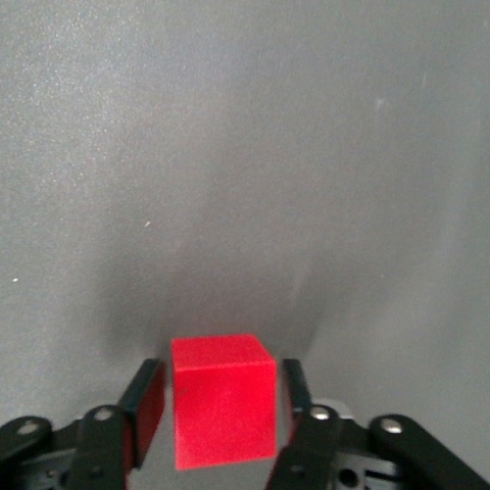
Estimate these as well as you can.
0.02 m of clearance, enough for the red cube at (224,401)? no
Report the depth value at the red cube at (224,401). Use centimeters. 12.7 cm
